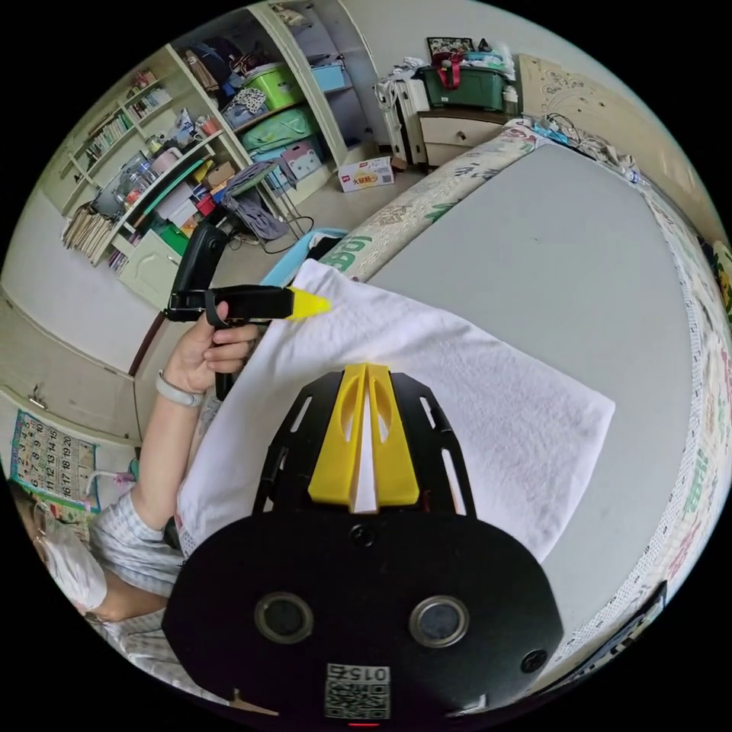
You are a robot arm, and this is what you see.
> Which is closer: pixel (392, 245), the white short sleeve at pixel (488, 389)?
the white short sleeve at pixel (488, 389)
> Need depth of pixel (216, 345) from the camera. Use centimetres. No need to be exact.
21 centimetres
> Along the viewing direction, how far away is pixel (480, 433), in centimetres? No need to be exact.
17 centimetres
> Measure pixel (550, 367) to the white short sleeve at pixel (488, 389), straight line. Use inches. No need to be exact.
3 inches
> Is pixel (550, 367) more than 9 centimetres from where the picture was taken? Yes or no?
yes
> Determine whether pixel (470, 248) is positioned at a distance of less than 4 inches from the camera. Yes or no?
no
